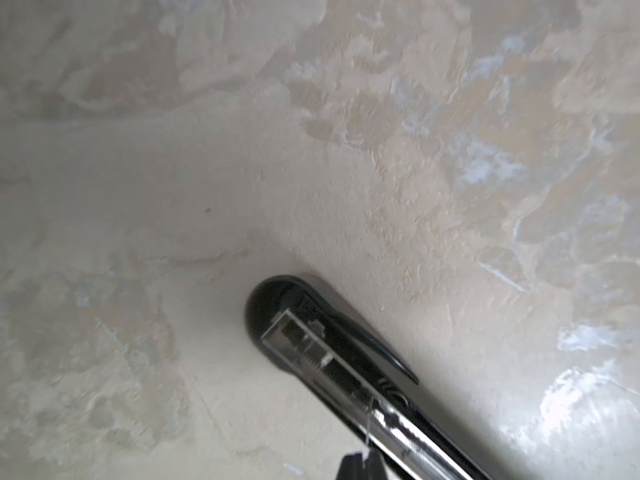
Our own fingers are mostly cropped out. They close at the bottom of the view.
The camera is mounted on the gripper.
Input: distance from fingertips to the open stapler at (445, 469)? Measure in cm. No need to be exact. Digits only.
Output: 4
